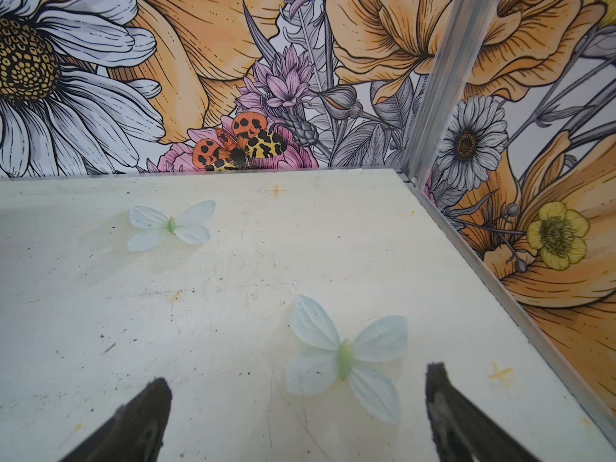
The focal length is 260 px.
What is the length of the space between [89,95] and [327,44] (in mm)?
326

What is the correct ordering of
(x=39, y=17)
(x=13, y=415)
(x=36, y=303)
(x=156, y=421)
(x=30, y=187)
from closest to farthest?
(x=156, y=421) < (x=13, y=415) < (x=36, y=303) < (x=39, y=17) < (x=30, y=187)

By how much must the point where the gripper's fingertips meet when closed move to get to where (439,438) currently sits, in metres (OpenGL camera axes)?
(0.047, -0.009, 0.009)

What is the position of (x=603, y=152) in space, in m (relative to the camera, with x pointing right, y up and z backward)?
(0.255, 0.064, -0.237)

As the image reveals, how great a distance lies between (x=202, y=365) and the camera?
0.635 ft

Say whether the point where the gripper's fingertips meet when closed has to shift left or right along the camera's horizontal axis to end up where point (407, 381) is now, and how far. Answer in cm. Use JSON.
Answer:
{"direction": "right", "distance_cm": 8.1}

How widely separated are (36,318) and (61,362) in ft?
0.183

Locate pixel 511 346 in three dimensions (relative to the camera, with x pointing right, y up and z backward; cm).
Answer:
(17.6, -9.4, -22.7)

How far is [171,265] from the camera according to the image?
263 mm

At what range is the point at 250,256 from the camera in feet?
0.917

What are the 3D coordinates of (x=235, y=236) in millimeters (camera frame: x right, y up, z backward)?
(-86, -7, -301)

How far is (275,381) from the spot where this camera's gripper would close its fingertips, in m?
0.112

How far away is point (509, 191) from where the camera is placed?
1.061 feet

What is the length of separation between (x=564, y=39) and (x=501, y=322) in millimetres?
258

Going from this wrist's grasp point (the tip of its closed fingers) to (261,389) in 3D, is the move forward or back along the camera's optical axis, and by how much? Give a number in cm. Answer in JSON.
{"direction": "forward", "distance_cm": 9.3}

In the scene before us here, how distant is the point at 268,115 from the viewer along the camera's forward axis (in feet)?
1.324

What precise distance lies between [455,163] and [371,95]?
161 millimetres

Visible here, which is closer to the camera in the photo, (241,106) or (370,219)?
(370,219)

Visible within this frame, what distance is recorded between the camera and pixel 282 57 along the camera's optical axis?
1.181ft

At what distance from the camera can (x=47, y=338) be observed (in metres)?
0.199

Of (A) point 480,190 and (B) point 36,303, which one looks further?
(A) point 480,190

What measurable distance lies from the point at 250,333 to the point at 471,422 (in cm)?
17.7

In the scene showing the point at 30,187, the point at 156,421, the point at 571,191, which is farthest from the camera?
the point at 30,187

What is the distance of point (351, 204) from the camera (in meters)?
0.362

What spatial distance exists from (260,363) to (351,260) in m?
0.138

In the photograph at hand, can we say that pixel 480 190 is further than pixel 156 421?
Yes

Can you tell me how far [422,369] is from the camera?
206 mm
